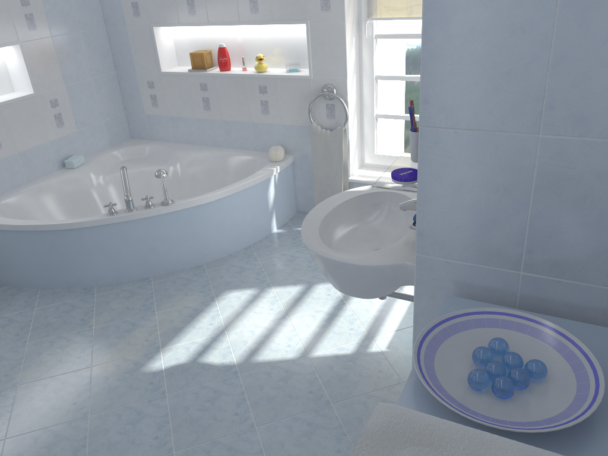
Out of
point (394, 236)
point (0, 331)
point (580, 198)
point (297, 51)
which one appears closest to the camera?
point (580, 198)

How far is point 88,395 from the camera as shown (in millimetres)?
2387

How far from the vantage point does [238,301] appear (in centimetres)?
296

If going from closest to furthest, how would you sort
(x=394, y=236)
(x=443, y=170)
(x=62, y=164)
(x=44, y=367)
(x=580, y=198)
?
(x=580, y=198) → (x=443, y=170) → (x=394, y=236) → (x=44, y=367) → (x=62, y=164)

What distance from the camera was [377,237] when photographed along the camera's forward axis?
2.03 metres

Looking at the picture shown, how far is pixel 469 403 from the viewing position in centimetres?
97

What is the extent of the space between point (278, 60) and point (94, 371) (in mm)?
2356

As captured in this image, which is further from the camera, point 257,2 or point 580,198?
point 257,2

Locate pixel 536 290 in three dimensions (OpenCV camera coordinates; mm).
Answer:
(546, 147, 1238)

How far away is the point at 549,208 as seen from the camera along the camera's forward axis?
1.14 meters

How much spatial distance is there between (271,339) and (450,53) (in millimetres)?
1869

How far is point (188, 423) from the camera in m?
2.20

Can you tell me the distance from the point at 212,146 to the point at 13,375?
7.03 ft

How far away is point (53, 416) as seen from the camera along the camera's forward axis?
229cm

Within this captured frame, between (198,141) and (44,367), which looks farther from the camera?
(198,141)

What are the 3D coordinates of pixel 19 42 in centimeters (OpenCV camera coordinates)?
(-185, -121, 342)

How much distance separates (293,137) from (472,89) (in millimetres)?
2647

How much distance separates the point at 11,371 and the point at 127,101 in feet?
7.91

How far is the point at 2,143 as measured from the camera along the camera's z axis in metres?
3.43

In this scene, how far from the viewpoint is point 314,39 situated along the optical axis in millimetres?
3306

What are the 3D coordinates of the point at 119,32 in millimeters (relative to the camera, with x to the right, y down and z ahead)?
(-1396, -1482, 3987)

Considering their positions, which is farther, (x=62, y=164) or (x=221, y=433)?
(x=62, y=164)

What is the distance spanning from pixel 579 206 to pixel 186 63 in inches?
139
